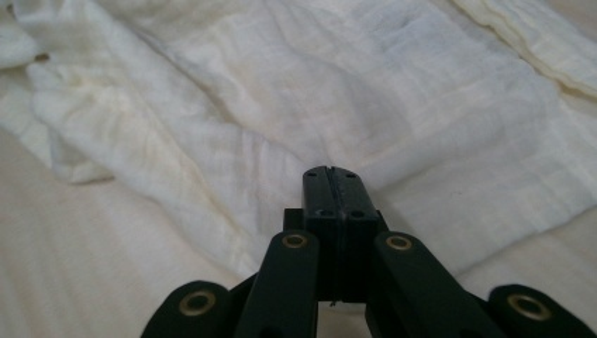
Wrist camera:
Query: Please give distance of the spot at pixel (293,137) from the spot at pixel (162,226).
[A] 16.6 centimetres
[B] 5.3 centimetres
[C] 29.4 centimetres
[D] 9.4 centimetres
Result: B
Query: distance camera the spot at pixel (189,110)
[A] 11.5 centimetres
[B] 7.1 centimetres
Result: A
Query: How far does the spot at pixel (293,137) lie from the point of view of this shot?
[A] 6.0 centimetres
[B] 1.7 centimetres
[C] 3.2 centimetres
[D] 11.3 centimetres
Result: D
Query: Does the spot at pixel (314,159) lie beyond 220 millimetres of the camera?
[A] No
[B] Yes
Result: A
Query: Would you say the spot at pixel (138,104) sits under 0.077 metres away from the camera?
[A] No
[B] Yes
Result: A
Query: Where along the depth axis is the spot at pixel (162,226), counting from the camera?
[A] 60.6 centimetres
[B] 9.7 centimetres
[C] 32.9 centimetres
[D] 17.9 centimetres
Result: B
